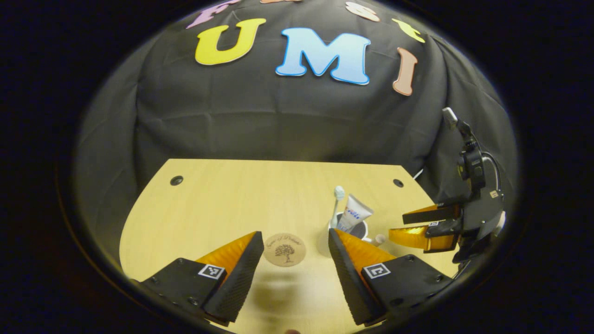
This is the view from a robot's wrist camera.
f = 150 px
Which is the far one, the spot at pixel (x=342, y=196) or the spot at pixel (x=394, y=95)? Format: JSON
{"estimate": "spot at pixel (x=394, y=95)"}
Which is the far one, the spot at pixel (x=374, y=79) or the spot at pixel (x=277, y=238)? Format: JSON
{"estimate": "spot at pixel (x=374, y=79)"}
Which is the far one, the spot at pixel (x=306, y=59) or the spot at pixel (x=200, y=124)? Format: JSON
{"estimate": "spot at pixel (x=200, y=124)"}
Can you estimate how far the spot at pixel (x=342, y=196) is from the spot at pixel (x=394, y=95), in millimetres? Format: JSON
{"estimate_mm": 706}
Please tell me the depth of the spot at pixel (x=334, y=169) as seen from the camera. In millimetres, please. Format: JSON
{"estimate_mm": 600}
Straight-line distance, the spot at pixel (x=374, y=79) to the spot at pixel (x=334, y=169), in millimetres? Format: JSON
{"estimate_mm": 528}
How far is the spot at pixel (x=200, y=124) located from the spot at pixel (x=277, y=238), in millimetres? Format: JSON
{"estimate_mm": 668}
